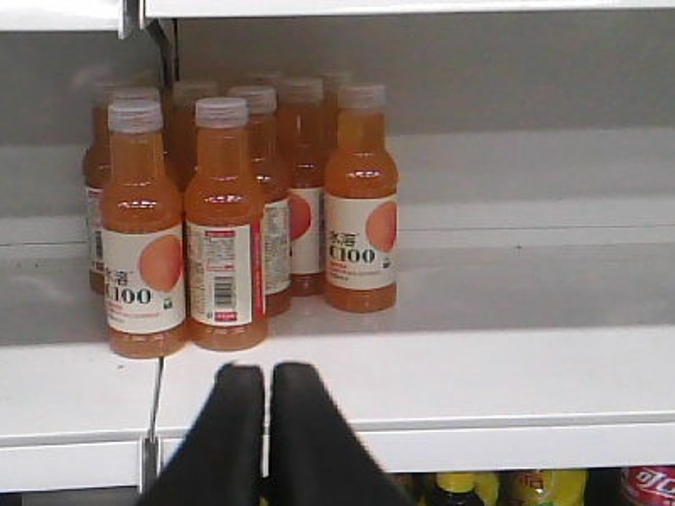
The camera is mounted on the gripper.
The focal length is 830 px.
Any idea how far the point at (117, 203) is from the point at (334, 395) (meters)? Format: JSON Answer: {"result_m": 0.213}
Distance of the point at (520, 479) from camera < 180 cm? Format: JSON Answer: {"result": true}
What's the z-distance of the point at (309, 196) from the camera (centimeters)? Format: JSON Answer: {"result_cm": 73.2}
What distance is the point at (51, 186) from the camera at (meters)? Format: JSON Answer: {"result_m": 0.824}
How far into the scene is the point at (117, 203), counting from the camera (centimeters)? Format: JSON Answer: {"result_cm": 60.9}
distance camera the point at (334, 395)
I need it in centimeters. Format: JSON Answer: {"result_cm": 60.2}
